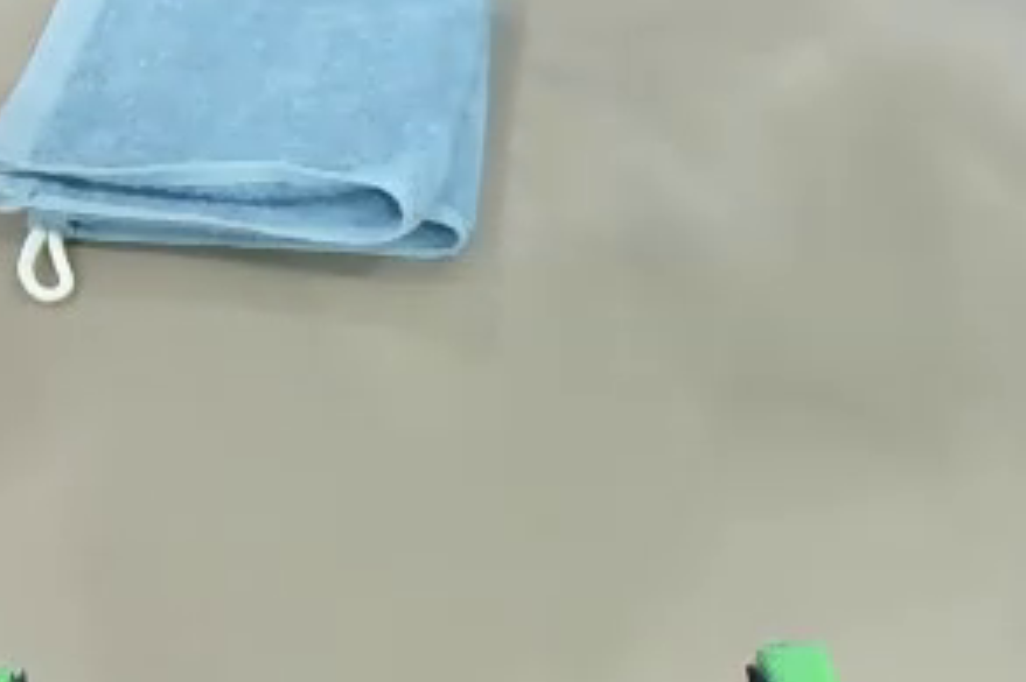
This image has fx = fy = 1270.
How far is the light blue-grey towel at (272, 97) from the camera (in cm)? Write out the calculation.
Physical span: about 19.7 cm
Opposite edges: (22, 77), (486, 115)
Apparent span = sqrt((486 - 22)^2 + (115 - 77)^2) = 466 px
Distance from the camera = focal length * physical span / apparent span = 1270 * 19.7 / 466 = 53.7 cm
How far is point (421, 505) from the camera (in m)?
0.409
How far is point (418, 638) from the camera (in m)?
0.381
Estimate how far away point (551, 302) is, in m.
0.460
